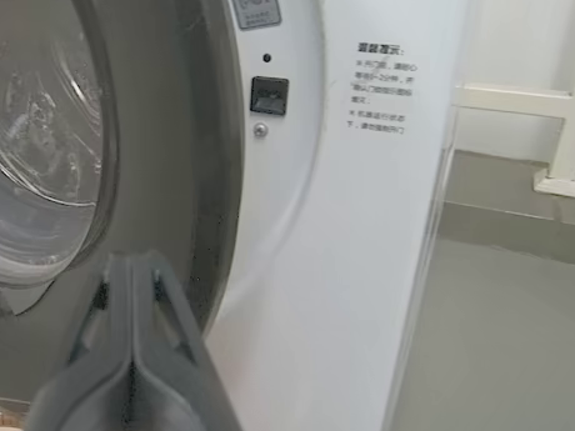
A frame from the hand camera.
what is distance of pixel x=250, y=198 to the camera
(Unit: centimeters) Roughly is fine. 42 centimeters
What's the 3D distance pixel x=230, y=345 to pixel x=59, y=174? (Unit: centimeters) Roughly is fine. 19 centimeters
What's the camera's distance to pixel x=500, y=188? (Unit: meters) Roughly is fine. 1.32 meters
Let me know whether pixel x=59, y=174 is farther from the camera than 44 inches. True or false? false
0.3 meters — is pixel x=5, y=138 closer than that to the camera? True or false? false
